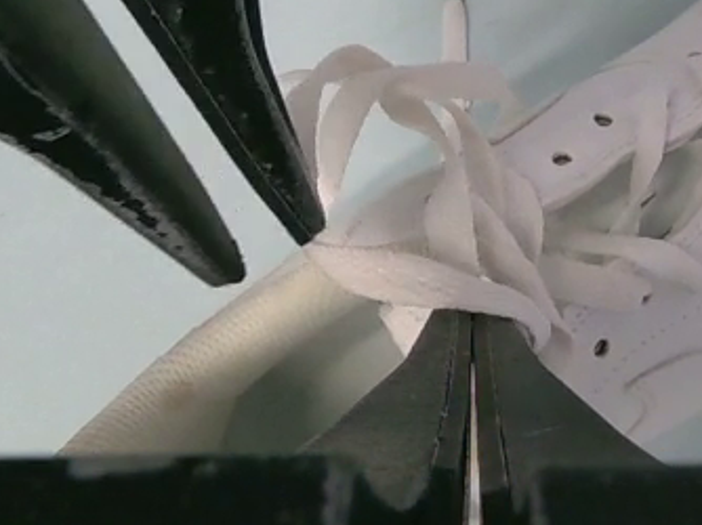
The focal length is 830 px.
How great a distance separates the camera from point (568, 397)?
94 mm

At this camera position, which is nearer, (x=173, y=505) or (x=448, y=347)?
(x=173, y=505)

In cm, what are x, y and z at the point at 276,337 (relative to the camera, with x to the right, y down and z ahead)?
(-1.6, 1.7, 19.1)

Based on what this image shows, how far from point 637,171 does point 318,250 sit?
6.5 centimetres

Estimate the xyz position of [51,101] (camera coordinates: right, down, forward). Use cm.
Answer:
(-3.3, -1.8, 9.7)

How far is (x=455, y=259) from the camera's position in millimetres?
141

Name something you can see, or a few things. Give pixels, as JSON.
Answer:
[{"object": "bunched white laces", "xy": [455, 219]}]

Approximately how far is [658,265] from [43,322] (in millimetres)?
256

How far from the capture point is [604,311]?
15.4cm

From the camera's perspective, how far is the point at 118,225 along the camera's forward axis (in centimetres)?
32.2

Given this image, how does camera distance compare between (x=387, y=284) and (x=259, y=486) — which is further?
(x=387, y=284)

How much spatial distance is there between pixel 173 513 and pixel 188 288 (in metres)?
0.279

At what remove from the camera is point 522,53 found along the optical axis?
256mm

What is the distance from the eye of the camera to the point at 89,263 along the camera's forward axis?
0.328 m

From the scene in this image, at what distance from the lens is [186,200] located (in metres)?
0.122

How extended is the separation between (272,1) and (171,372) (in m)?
0.151

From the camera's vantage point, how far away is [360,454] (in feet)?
0.265

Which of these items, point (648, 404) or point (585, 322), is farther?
point (648, 404)
